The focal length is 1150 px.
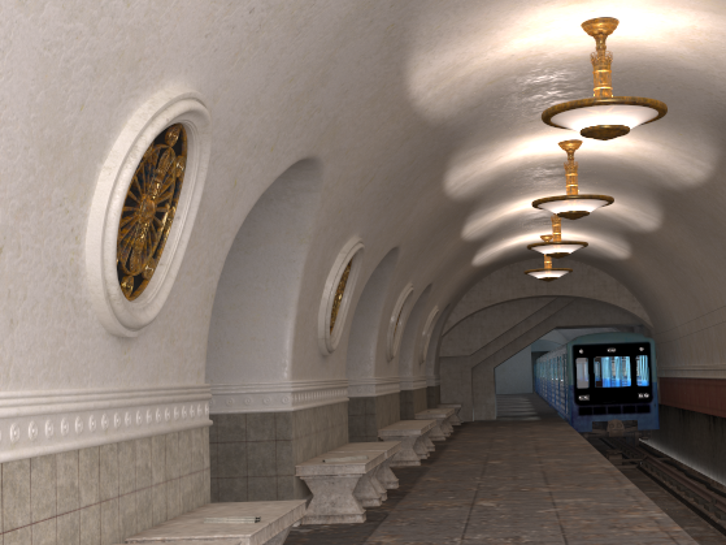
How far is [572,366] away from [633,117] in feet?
63.8

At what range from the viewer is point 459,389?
29.8m

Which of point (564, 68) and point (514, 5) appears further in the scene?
point (564, 68)

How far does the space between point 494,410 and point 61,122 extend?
2660 cm

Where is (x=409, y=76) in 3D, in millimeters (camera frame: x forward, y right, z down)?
(8844, 362, -1499)

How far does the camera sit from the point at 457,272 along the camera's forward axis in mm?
22938

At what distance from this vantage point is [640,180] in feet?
51.7

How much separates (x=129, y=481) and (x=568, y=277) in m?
23.1

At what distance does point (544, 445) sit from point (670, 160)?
654 centimetres

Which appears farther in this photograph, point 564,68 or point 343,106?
point 564,68

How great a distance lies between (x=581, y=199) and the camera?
13478 millimetres

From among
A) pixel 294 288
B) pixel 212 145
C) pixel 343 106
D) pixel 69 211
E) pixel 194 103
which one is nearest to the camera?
pixel 69 211

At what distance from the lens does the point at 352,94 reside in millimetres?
8201

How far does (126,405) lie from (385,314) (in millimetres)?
10528

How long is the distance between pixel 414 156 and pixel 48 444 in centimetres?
704

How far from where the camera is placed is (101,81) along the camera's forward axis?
4.78 meters

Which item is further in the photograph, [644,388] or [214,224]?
[644,388]

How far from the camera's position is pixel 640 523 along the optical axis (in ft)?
29.2

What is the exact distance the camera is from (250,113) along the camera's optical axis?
21.9 ft

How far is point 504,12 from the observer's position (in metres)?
8.49

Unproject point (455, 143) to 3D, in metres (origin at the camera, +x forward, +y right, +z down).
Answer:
(12.05, 0.97, -1.35)

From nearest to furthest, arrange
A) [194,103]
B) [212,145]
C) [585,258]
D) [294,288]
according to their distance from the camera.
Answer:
[194,103] → [212,145] → [294,288] → [585,258]

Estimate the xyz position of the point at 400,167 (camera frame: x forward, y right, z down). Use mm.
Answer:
(11259, 372, -1024)
